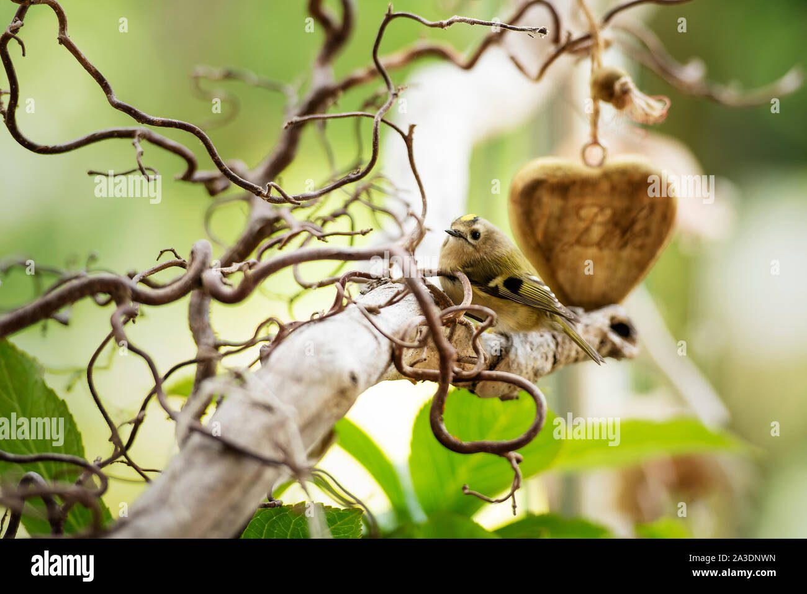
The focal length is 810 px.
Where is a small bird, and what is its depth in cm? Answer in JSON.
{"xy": [503, 282], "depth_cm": 32.4}
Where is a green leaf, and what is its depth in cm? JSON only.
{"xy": [639, 443], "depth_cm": 41.4}
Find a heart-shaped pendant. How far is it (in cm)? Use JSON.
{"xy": [591, 225], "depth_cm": 33.4}
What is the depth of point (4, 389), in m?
0.272
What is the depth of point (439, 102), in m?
0.498
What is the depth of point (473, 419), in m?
0.354
